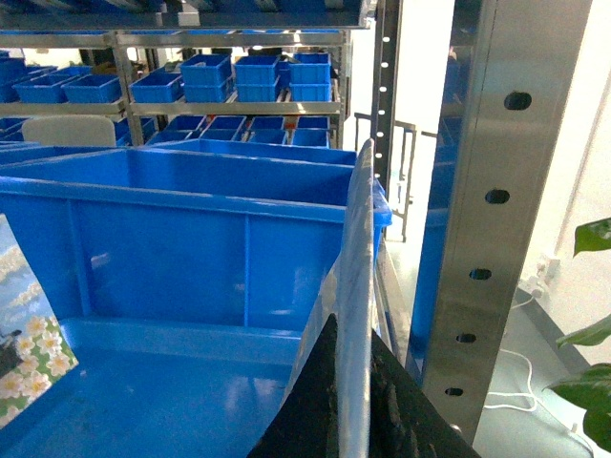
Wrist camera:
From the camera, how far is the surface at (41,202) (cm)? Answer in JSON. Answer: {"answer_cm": 40.4}
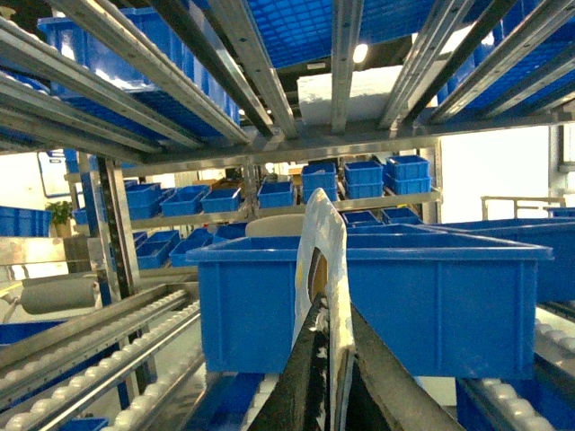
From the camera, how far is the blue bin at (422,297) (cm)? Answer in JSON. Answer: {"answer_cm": 47.7}
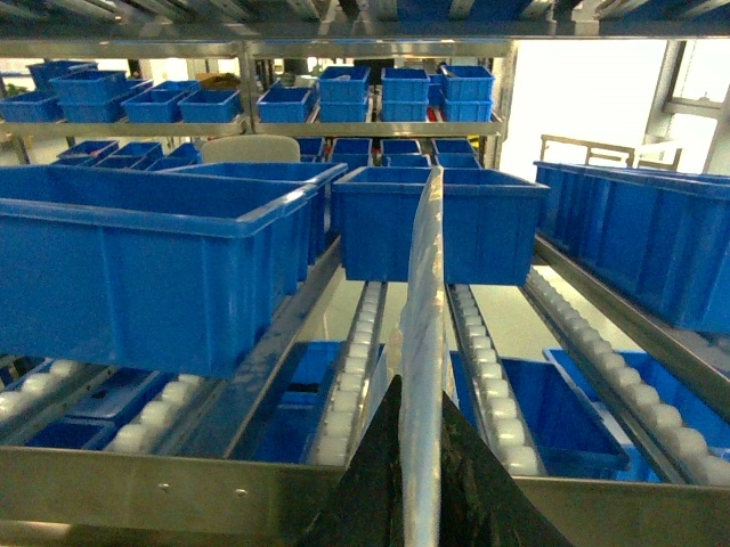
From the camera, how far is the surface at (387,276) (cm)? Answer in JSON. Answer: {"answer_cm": 79.4}
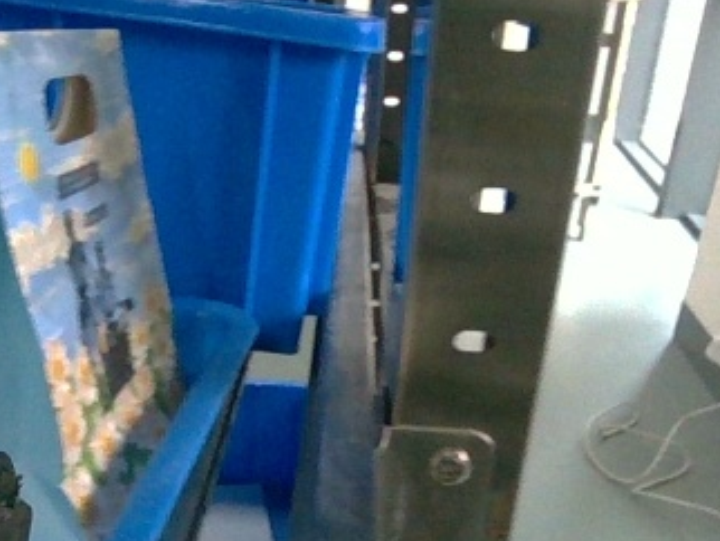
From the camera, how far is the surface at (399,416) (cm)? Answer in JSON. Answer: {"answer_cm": 30.9}
